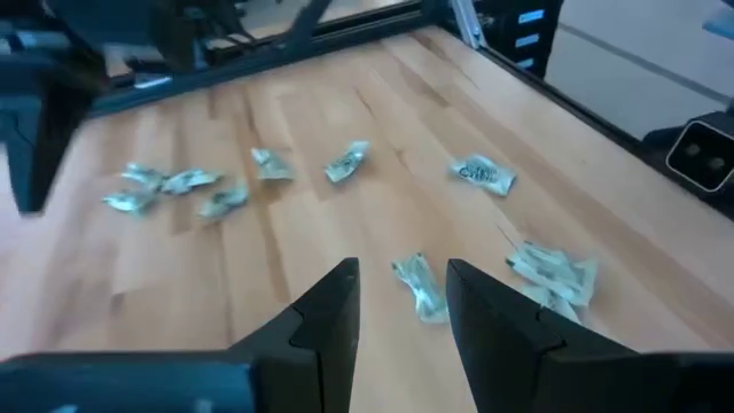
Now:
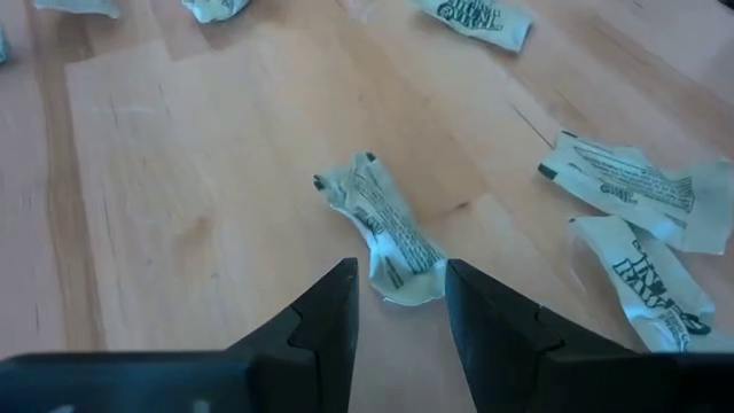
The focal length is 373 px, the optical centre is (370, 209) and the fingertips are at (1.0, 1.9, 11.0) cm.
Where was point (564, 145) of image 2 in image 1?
[522, 248]
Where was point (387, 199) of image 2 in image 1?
[425, 274]
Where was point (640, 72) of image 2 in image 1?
[576, 205]
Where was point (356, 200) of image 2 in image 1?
[410, 275]
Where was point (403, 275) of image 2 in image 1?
[431, 310]
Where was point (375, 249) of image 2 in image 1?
[418, 297]
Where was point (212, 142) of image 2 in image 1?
[341, 245]
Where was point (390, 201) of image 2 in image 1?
[427, 276]
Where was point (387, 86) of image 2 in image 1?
[429, 215]
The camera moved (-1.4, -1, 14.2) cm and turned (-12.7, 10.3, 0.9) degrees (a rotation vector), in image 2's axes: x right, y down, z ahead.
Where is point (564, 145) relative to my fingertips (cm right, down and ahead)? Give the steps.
Match in image 1: (522, 248)
Lens distortion: small
Corrected for the turn = (522, 248) rotated by (12.7, -10.3, -0.9) degrees = (448, 163)
Shift in x = 448 − 564 = -116 px
Pixels from centre = 448 − 370 = 78 px
Depth = (focal length × move right − pixels from centre × move ahead) ÷ shift = (373 × (-1.4) − 78 × 14.2) ÷ (-116) = (-522.2 − 1107.6) ÷ (-116) = -1629.8 ÷ (-116) = 14.0 cm
Right of the camera = (x − centre x) × depth ÷ focal length = (564 − 370) × 14.0 ÷ 373 = 7.3 cm
Down from the camera = (y − centre y) × depth ÷ focal length = (145 − 209) × 14.0 ÷ 373 = -2.4 cm
Offset = (right, down, depth) − fingertips = (7.3, -2.4, 14.0) − (1.0, 1.9, 11.0) = (6.3, -4.3, 3.0) cm
Is that point where the fingertips would close? no
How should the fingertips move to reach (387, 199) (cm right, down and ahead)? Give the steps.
Match in image 1: (425, 274)
Lens distortion: small
Corrected for the turn = (425, 274) rotated by (12.7, -10.3, -0.9) degrees = (357, 190)
Shift in x = 357 − 387 = -30 px
Pixels from centre = 357 − 370 = -13 px
Depth = (focal length × move right − pixels from centre × move ahead) ÷ shift = (373 × (-1.4) − (-13) × 14.2) ÷ (-30) = (-522.2 − (-184.6)) ÷ (-30) = -337.6 ÷ (-30) = 11.3 cm
Right of the camera = (x − centre x) × depth ÷ focal length = (387 − 370) × 11.3 ÷ 373 = 0.5 cm
Down from the camera = (y − centre y) × depth ÷ focal length = (199 − 209) × 11.3 ÷ 373 = -0.3 cm
Offset = (right, down, depth) − fingertips = (0.5, -0.3, 11.3) − (1.0, 1.9, 11.0) = (-0.5, -2.2, 0.3) cm
Is that point where the fingertips would close? no
